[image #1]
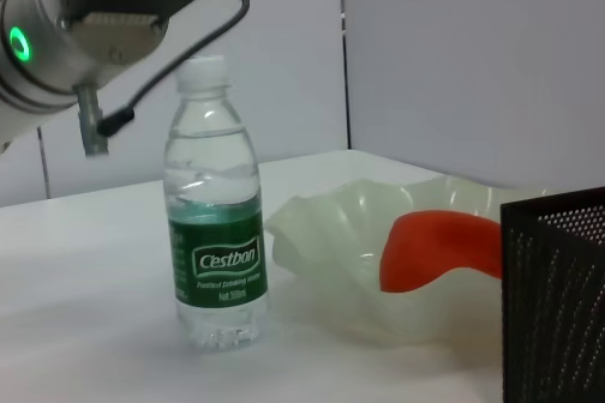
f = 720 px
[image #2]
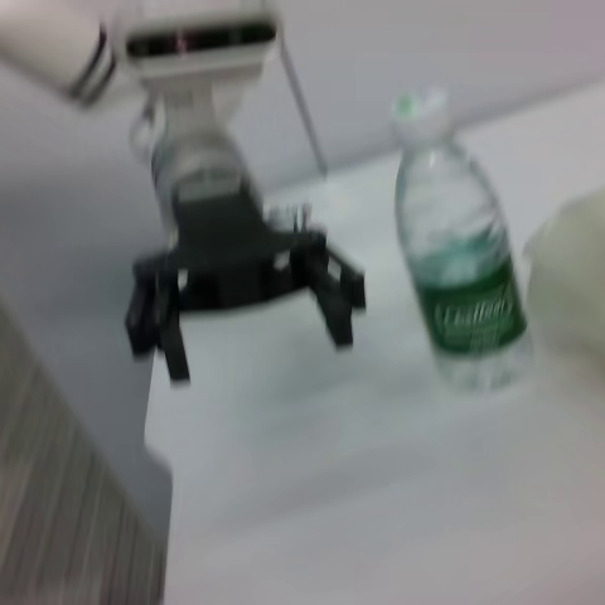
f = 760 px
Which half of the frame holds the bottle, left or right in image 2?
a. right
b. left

a

